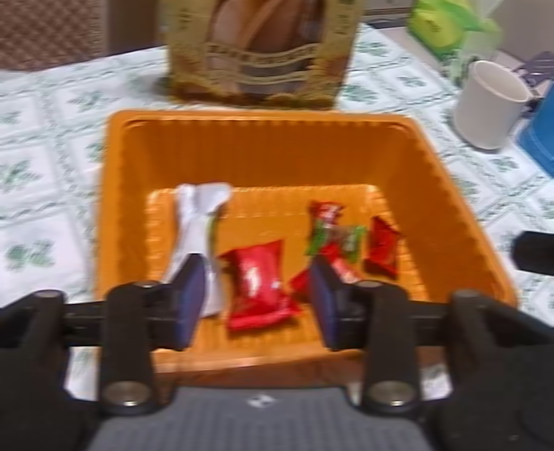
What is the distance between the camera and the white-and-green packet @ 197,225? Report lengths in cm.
Around 33.1 cm.
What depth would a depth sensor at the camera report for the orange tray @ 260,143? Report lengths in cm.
Around 37.7 cm.
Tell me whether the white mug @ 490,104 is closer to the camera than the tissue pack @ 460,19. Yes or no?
Yes.
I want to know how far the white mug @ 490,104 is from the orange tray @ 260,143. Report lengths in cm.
Around 28.1 cm.
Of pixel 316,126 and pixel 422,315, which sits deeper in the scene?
Pixel 316,126.
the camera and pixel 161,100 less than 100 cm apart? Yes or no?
Yes.
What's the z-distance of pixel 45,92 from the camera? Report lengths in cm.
Around 43.0 cm.
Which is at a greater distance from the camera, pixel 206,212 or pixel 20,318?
Pixel 206,212.
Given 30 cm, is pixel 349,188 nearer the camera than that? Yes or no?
No.
